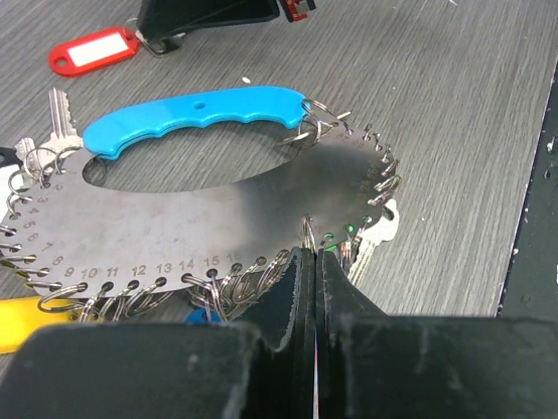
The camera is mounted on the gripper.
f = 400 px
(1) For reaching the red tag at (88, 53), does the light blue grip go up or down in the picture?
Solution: up
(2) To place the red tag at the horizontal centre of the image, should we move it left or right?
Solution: right
